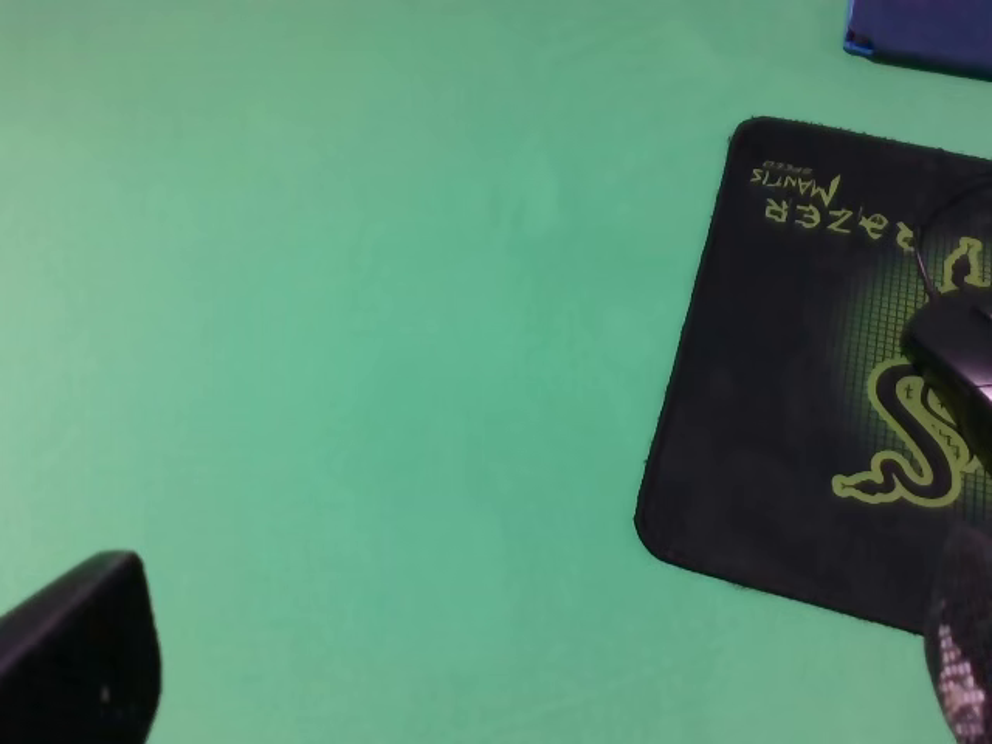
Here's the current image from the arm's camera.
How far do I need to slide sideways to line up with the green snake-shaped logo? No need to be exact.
Right: 17 cm.
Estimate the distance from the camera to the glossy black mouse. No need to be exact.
41 cm.
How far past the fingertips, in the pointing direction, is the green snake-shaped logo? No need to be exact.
23 cm.
